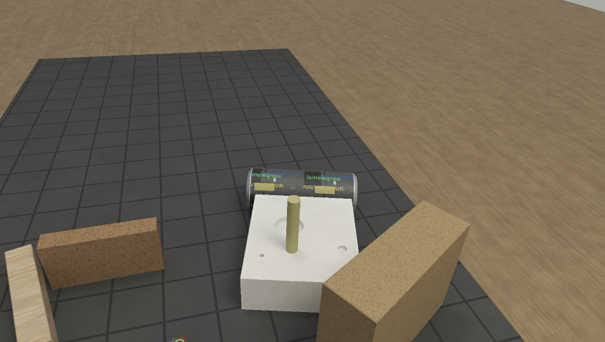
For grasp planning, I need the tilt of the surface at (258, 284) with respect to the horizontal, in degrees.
Approx. 90°

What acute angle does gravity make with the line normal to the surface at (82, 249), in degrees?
Approx. 90°

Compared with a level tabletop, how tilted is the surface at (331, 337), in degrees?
Approx. 90°

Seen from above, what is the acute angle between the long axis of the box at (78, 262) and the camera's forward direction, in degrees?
Approx. 71°

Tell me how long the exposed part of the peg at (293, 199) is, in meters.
Approx. 0.06m

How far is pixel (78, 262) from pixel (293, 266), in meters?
Approx. 0.21m

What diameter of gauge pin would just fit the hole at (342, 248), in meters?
Approx. 0.01m

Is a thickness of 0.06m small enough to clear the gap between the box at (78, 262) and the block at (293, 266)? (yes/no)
Yes

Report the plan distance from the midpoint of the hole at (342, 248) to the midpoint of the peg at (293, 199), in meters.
Approx. 0.05m

